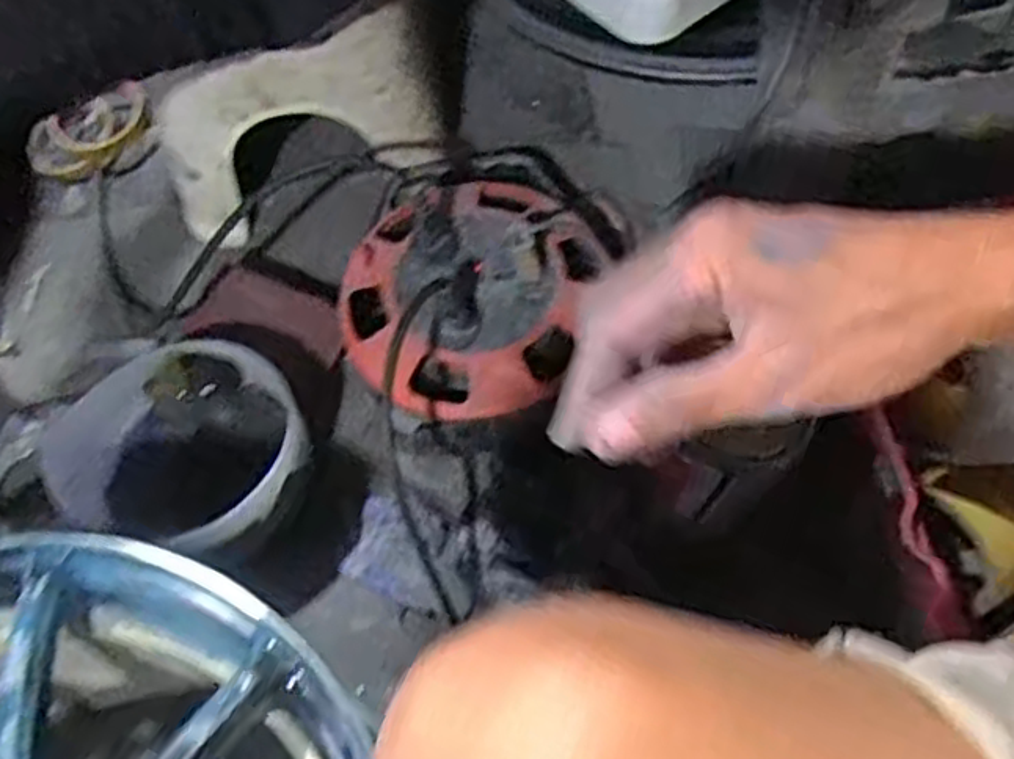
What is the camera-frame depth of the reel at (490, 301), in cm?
71.1
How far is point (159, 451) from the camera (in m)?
0.65
